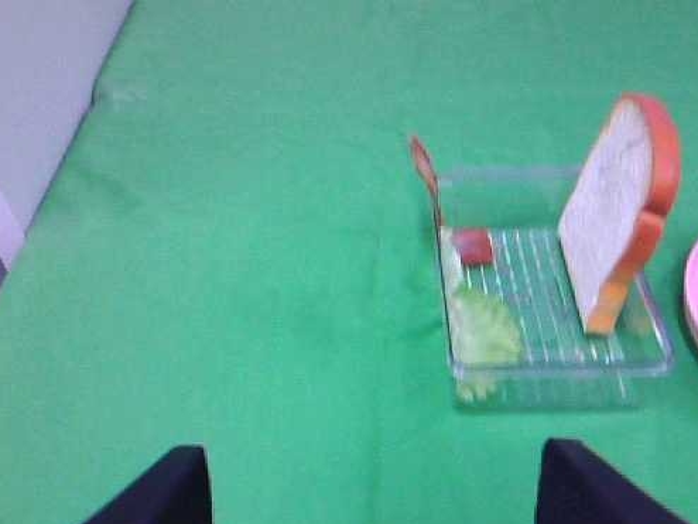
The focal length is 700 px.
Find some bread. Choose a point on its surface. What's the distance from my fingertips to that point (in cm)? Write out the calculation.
Where the fingertips would meet: pixel (369, 491), depth ≈ 12.1 cm
Bread: pixel (622, 198), depth ≈ 44.4 cm
Ahead = object depth − fingertip depth = 44.4 − 12.1 = 32.3 cm
Right of the fingertips ≈ 16.0 cm
Down from the fingertips ≈ -10.1 cm
Distance = √(ahead² + right² + down²) = √(32.3² + 16.0² + (-10.1)²) = 37.4 cm
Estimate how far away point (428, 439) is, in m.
0.434
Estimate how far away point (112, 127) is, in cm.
67.8
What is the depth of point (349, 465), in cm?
42.2
